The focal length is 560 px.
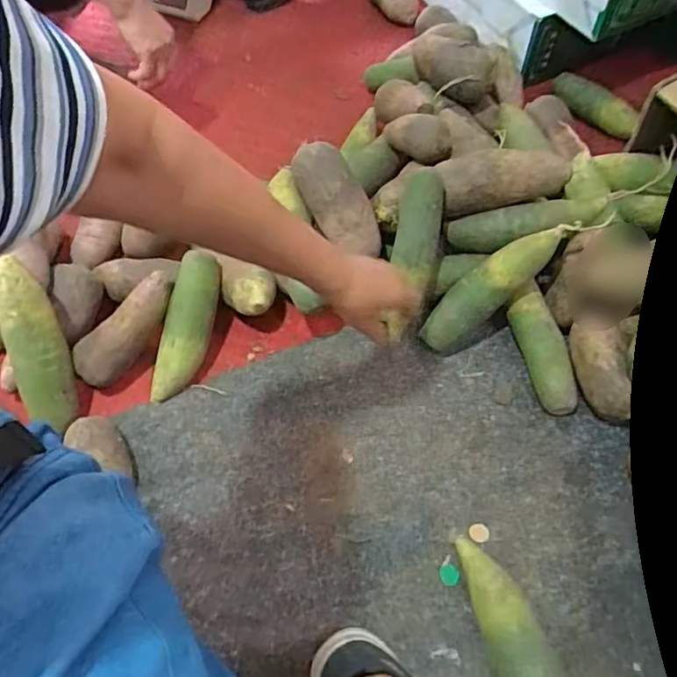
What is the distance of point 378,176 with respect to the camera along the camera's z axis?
0.78 meters

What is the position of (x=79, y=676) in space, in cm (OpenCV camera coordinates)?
(-10.2, 13.3, 21.9)

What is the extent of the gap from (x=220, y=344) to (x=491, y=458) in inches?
14.71

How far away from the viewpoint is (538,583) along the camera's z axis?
572 mm

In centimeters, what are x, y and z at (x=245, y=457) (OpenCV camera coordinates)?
(-11.0, 13.9, 65.3)

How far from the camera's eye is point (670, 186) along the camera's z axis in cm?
72.6

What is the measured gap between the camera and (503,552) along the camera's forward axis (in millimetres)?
586

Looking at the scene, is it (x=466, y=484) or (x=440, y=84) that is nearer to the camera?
(x=466, y=484)

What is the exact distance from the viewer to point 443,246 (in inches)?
29.32

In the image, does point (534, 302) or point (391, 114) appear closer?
point (534, 302)

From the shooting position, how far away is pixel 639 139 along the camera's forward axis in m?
0.78

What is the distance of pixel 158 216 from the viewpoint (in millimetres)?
349

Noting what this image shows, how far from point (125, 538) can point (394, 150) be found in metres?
0.64

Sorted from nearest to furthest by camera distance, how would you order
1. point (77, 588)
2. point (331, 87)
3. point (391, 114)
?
1. point (77, 588)
2. point (391, 114)
3. point (331, 87)

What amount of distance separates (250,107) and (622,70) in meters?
0.65

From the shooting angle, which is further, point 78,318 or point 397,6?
point 397,6

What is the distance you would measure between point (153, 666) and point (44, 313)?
499mm

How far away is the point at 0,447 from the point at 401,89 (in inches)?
28.23

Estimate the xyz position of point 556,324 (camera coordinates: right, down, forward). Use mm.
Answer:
(266, -17, 679)

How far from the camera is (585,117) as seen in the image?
88.6 centimetres

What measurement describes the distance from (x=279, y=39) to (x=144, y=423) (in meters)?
0.77

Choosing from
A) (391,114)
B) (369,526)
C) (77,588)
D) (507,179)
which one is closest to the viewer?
(77,588)

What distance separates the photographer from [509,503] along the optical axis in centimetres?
61.1
